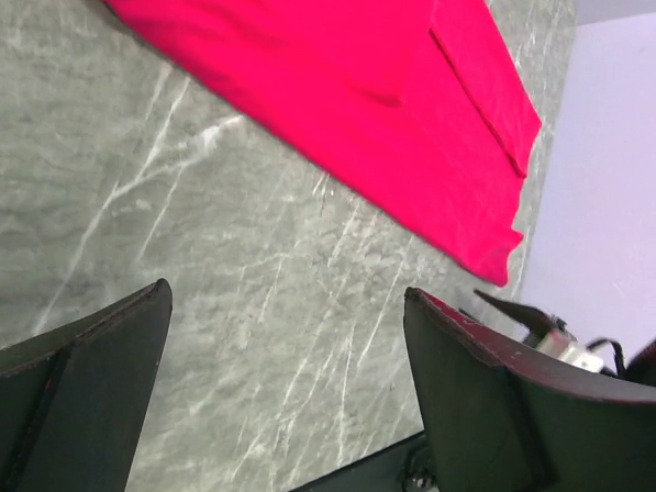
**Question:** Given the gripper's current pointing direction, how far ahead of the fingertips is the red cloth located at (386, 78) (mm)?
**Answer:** approximately 254 mm

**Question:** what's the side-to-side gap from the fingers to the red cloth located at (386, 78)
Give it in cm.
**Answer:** right: 7.2 cm

